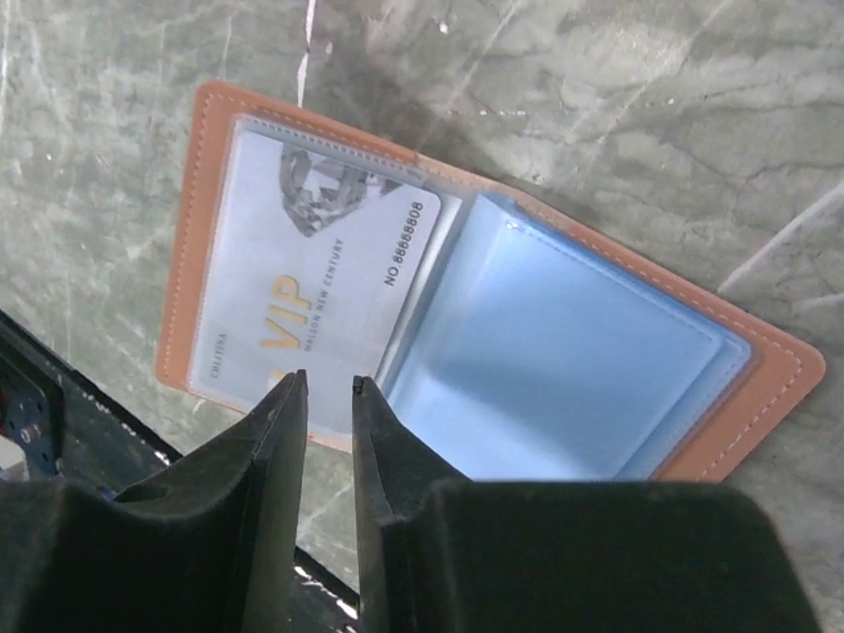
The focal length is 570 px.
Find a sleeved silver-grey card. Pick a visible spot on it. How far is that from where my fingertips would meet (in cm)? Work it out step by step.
Where the fingertips would meet: pixel (327, 386), depth ≈ 14.9 cm
Sleeved silver-grey card: pixel (307, 282), depth ≈ 16.2 cm
Forward = object depth - fingertip depth = 16.2 - 14.9 = 1.3 cm
Right of the fingertips ≈ -0.6 cm
Down from the fingertips ≈ -2.7 cm
Straight-line distance = √(forward² + right² + down²) = √(1.3² + (-0.6)² + (-2.7)²) = 3.1 cm
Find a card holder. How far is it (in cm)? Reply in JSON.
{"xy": [201, 224], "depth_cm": 16.3}
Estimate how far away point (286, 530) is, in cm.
10.4
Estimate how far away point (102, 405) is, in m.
0.316
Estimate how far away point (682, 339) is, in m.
0.126
